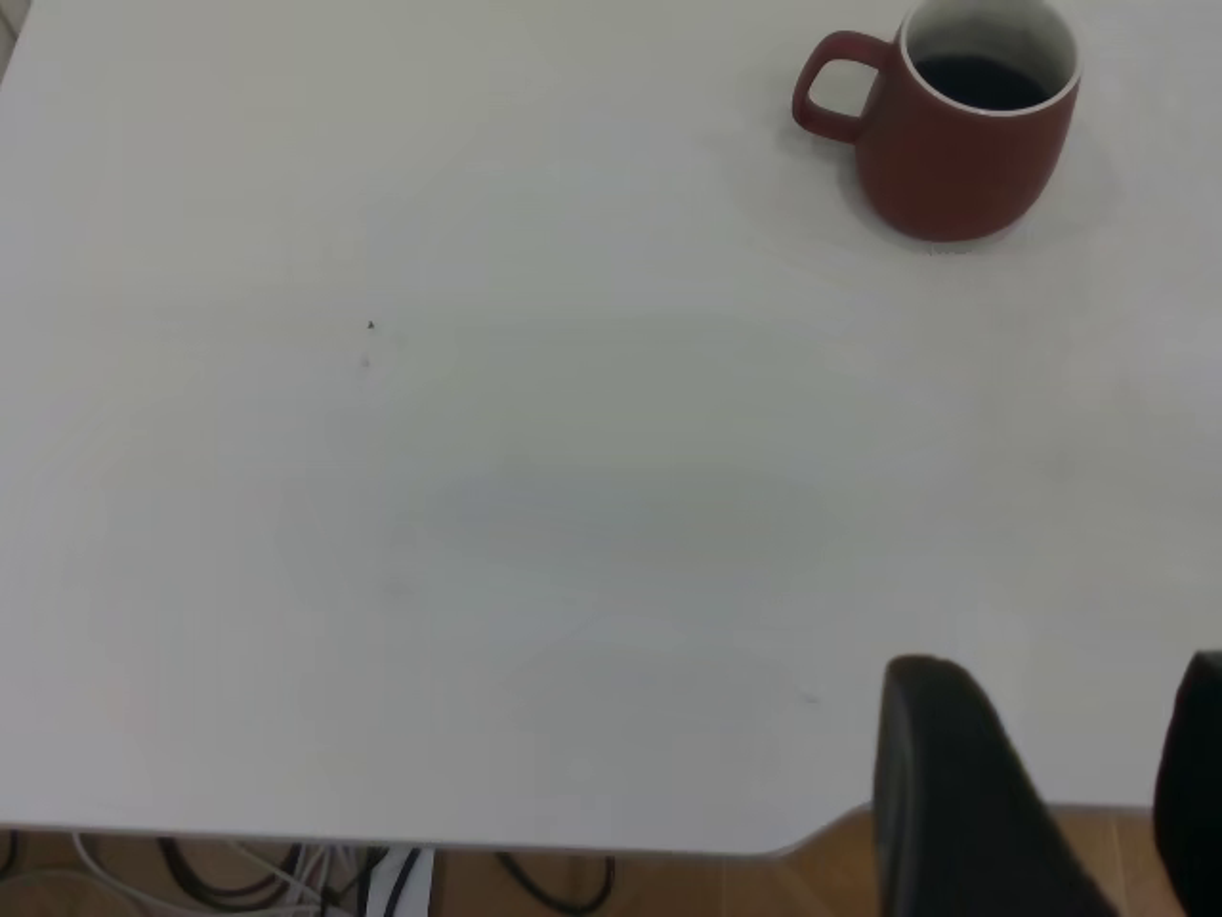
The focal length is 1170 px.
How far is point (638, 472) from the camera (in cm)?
52.0
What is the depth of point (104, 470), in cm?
52.3
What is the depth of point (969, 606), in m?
0.49
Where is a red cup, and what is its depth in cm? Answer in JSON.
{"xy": [951, 170], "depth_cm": 52.7}
